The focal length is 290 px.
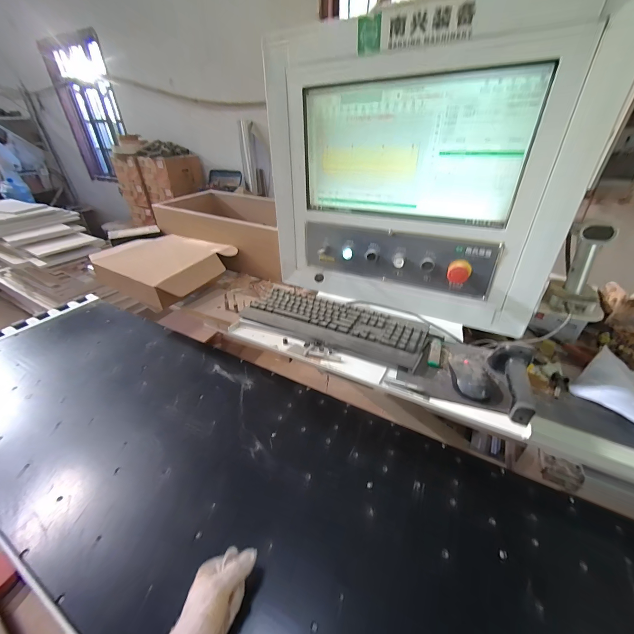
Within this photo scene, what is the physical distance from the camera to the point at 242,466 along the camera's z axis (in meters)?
0.647

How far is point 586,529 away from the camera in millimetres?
543

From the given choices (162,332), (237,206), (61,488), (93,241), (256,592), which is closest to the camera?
(256,592)

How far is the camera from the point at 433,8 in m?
0.452

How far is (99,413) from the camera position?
795 millimetres

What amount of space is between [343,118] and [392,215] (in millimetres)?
223

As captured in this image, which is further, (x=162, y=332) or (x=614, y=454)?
(x=162, y=332)

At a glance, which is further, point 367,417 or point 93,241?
point 93,241

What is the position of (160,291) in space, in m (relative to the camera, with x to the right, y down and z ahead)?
(-0.480, -0.078, 0.884)

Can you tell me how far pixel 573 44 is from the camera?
409mm

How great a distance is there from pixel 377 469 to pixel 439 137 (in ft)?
2.258

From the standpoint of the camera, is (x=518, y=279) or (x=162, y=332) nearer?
(x=518, y=279)

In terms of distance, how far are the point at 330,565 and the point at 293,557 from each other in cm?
6.6

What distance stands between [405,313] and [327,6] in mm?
2474

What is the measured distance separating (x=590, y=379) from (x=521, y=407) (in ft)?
1.063

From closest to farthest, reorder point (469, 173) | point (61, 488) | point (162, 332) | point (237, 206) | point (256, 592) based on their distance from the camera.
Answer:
point (256, 592) → point (469, 173) → point (61, 488) → point (162, 332) → point (237, 206)

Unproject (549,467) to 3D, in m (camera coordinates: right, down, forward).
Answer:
(0.685, 0.443, 0.849)

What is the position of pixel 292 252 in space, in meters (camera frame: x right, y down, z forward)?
(-0.068, -0.184, 0.817)

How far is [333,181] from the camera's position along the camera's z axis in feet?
2.225

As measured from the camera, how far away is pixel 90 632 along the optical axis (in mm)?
441

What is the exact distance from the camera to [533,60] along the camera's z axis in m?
0.439

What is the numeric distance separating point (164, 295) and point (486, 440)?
4.916 feet

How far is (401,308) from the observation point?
735 millimetres
